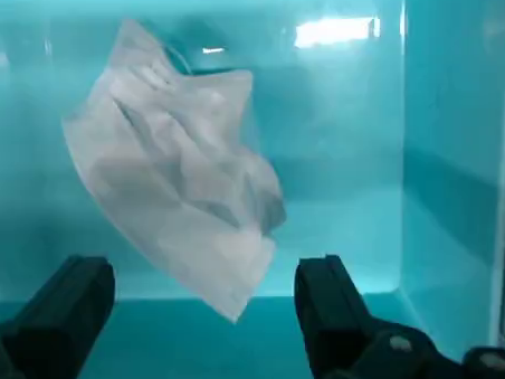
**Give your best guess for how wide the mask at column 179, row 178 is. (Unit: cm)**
About 14.0 cm, judging by the image.

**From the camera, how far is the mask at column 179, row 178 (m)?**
Around 0.253 m.

